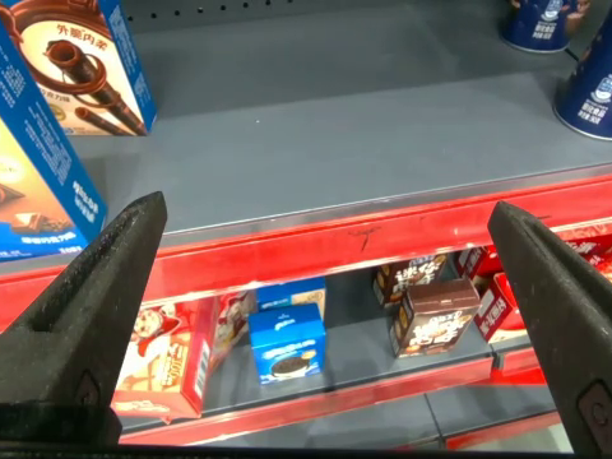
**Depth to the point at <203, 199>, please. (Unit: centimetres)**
30.6 centimetres.

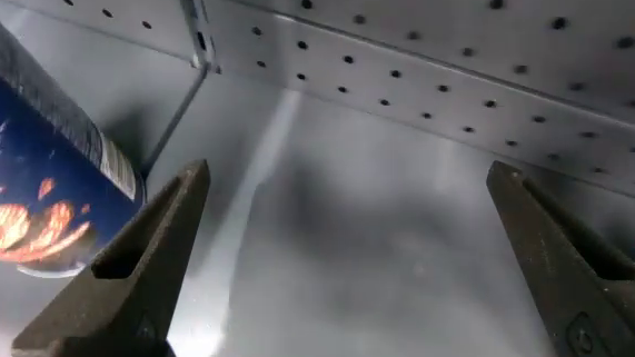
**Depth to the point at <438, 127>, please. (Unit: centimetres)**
20.2 centimetres.

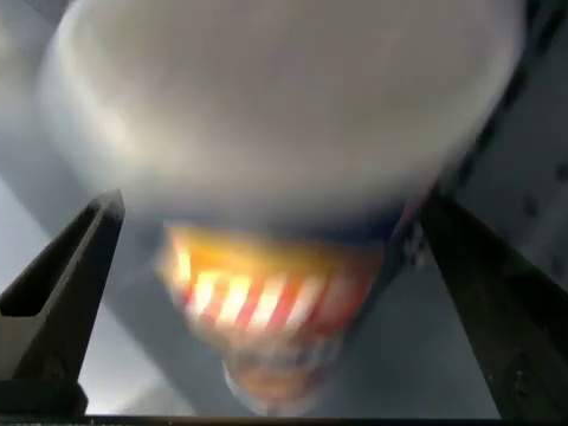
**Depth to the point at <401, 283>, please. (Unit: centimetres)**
25.6 centimetres.

